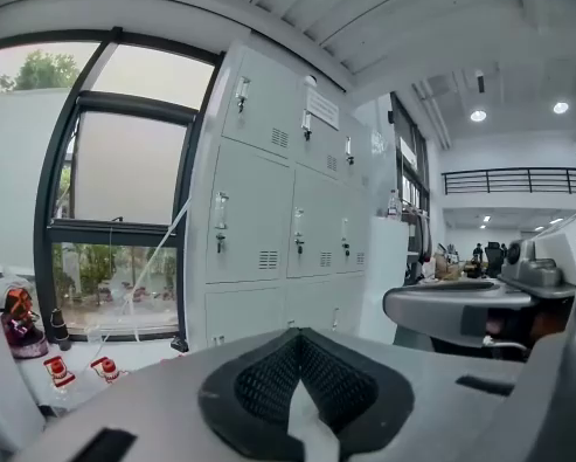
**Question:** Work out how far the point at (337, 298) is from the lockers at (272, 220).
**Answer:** ~52.1 cm

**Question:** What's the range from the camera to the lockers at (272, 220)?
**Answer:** Around 61.2 cm.

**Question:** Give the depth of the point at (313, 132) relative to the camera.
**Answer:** Estimated at 72.4 cm.

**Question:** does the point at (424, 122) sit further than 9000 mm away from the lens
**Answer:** No.

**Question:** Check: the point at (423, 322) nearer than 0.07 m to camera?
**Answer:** No.

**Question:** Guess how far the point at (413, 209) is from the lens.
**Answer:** Approximately 235.6 cm.

